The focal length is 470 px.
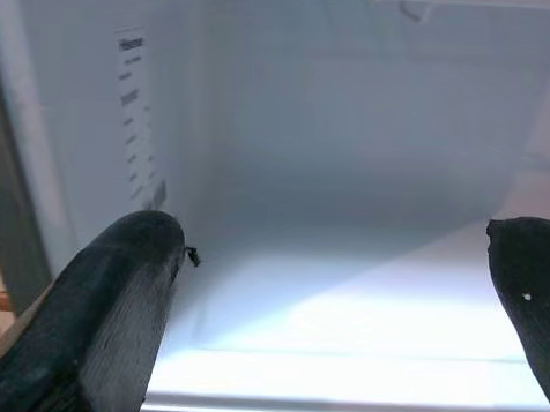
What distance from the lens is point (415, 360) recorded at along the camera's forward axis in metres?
0.266

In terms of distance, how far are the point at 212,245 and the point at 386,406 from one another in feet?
0.556

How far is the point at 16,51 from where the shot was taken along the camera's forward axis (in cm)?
16.9

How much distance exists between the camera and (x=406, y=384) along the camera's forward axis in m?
0.254

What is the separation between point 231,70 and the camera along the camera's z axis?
1.171 feet

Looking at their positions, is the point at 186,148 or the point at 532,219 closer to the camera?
the point at 532,219

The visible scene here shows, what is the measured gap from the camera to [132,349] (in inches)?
2.93

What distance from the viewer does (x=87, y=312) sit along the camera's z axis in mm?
64

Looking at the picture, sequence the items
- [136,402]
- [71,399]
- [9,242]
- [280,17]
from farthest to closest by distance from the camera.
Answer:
[280,17], [9,242], [136,402], [71,399]

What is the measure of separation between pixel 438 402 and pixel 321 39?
0.826 feet

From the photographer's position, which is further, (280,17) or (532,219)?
(280,17)

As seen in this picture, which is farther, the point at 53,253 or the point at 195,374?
the point at 195,374

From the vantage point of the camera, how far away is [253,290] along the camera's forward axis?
1.032 feet

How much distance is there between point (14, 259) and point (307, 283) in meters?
0.181

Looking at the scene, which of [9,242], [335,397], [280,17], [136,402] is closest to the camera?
[136,402]

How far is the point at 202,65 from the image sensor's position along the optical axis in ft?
1.156

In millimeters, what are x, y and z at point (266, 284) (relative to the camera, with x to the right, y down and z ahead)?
(-6, 53, 320)

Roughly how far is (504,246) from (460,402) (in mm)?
186

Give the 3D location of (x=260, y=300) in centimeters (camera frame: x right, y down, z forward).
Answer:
(-0.9, 6.1, 30.6)

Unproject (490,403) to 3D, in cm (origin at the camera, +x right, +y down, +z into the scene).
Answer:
(11.3, 10.3, 24.3)

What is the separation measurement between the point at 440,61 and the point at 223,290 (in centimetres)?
22.9

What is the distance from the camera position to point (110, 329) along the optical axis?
0.219 ft

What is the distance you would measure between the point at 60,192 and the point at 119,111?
2.53 inches
